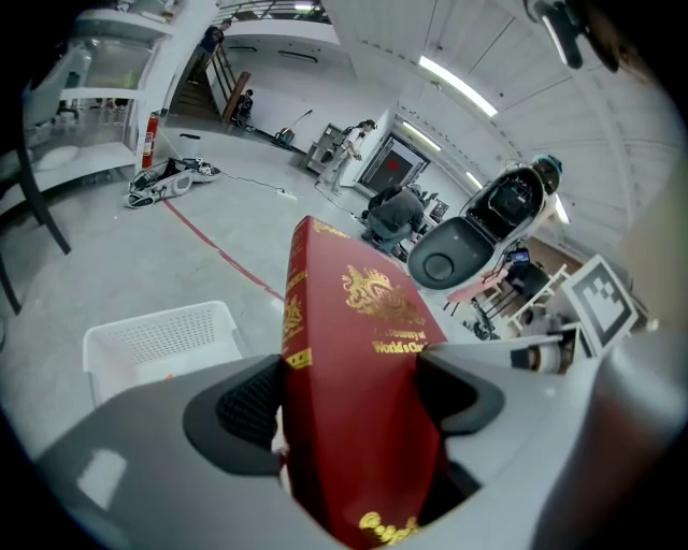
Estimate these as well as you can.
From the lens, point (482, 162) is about two hundred ninety-two centimetres away.
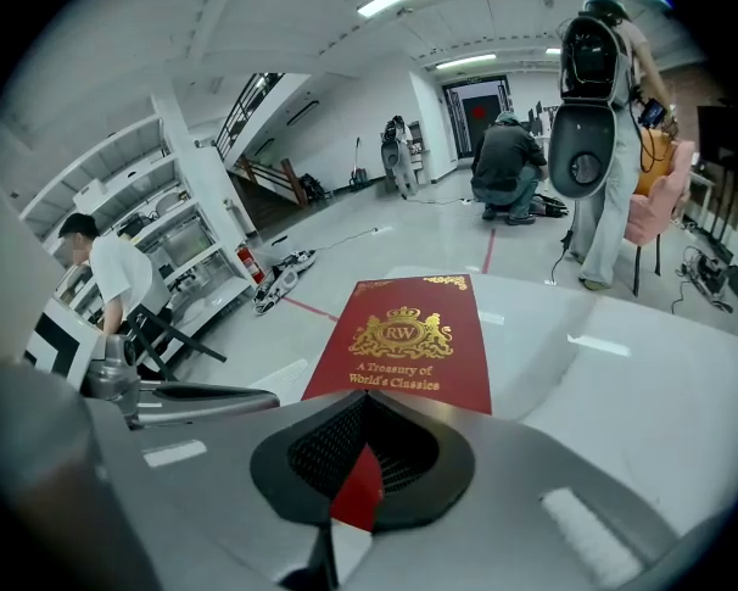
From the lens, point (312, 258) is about one hundred sixty-seven centimetres away.
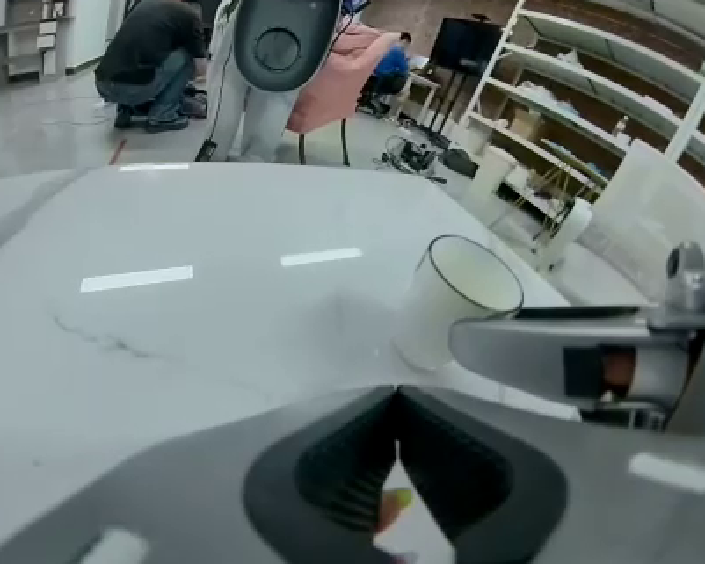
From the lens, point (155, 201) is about twenty-six centimetres away.
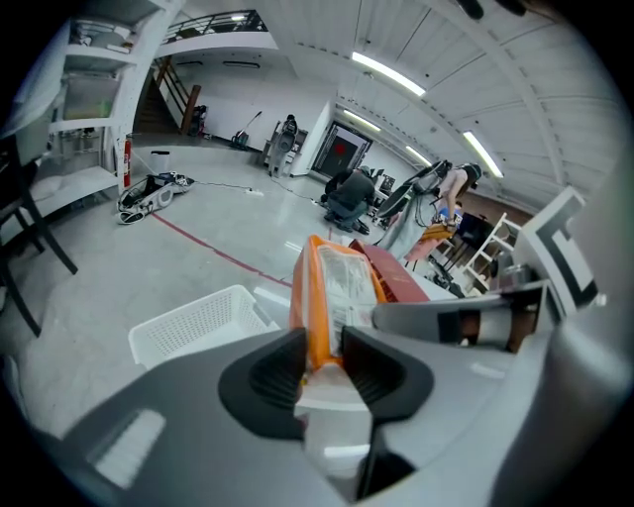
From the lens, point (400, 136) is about three hundred sixty-one centimetres away.
